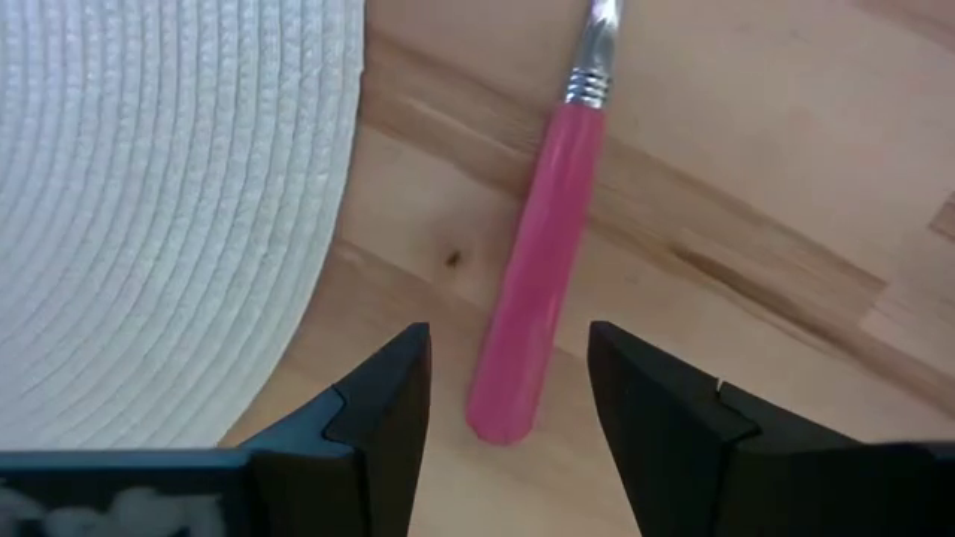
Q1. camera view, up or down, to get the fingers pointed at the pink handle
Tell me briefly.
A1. In the picture, up.

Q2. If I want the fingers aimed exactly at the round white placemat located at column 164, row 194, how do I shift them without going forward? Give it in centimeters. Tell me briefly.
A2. Just 9.8cm left and 2.6cm up.

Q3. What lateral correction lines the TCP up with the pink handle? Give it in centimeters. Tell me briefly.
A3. 0.5cm right, roughly.

